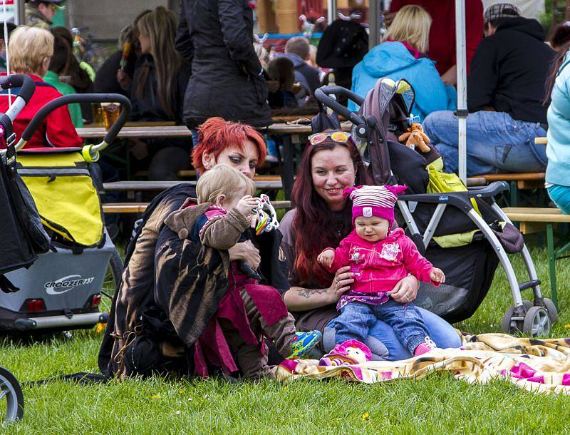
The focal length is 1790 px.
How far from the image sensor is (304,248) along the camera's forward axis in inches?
368

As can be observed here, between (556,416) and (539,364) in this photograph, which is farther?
(539,364)

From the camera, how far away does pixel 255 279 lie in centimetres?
776

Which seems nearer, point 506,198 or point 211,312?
point 211,312

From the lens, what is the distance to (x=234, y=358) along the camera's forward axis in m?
7.96

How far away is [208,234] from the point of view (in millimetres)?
7289

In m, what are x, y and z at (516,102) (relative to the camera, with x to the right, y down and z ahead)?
(2.00, -1.00, 15.56)

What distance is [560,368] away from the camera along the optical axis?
812 cm

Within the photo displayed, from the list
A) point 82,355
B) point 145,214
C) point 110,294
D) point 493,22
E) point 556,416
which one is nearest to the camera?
point 556,416

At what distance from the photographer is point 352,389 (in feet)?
25.2

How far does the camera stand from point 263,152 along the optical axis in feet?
28.6

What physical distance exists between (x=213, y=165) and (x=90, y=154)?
1.79 meters

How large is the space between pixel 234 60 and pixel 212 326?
696cm

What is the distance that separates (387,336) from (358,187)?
2.51ft

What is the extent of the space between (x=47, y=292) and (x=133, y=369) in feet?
7.37

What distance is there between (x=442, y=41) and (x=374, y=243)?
9742 mm

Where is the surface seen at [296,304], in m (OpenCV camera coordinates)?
(0.06, 0.45, 9.28)

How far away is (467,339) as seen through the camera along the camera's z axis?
31.5 ft

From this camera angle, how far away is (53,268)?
9.95 meters

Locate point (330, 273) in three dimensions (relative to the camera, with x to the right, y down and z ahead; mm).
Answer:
(240, 292, 9383)

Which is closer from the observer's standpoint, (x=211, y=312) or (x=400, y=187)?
(x=211, y=312)

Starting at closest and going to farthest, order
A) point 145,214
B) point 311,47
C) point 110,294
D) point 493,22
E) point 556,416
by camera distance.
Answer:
point 556,416 → point 145,214 → point 110,294 → point 493,22 → point 311,47

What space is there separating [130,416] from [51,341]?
3.72m
